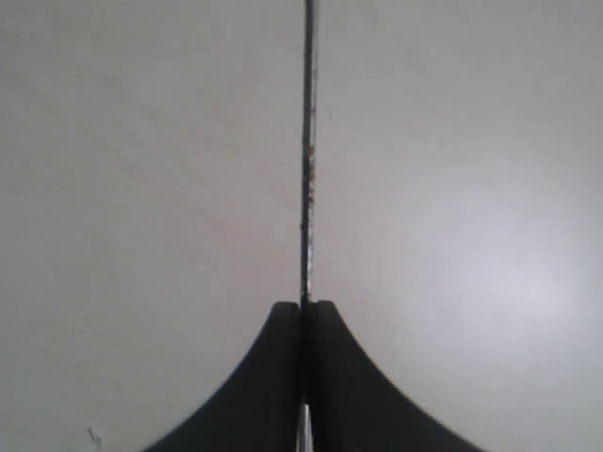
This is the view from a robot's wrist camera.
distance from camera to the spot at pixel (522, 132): 26.1 cm.
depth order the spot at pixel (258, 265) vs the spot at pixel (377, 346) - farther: The spot at pixel (377, 346).
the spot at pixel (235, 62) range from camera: 20.0 cm.
